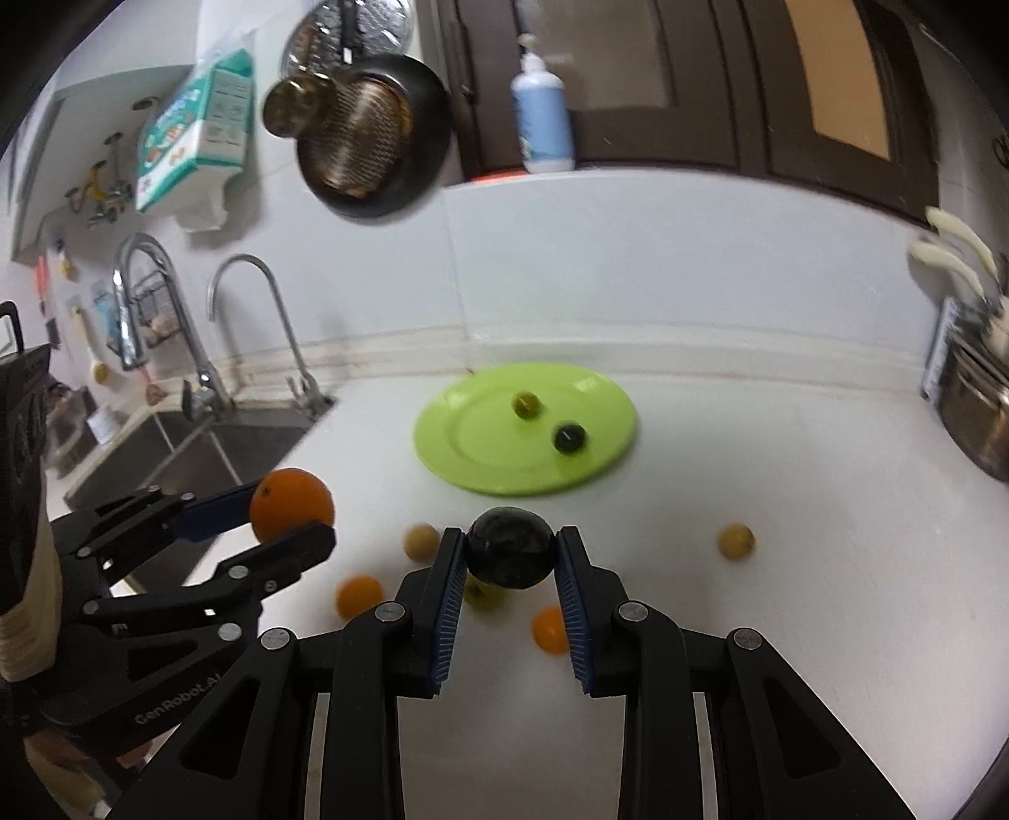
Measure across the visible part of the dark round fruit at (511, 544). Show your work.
True size ≈ 2.4 cm
Edges: (501, 587), (521, 509)
Apparent size = √((521 − 501)² + (587 − 509)²) = 81 px
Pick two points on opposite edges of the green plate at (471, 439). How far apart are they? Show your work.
True size ≈ 21.3 cm
Edges: (414, 442), (635, 416)
Apparent size = √((635 − 414)² + (442 − 416)²) = 223 px
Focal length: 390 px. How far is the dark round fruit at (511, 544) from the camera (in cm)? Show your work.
Distance from the camera = focal length × true size ÷ apparent size = 390 × 2.4 ÷ 81 = 11.6 cm
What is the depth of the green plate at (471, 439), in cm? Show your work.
Distance from the camera = focal length × true size ÷ apparent size = 390 × 21.3 ÷ 223 = 37.3 cm
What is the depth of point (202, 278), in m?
0.531
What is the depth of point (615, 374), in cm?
46.4
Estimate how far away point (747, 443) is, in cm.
33.0
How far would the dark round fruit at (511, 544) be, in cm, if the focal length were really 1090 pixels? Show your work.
Distance from the camera = focal length × true size ÷ apparent size = 1090 × 2.4 ÷ 81 = 32.3 cm
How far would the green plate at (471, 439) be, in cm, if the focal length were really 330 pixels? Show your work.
Distance from the camera = focal length × true size ÷ apparent size = 330 × 21.3 ÷ 223 = 31.5 cm
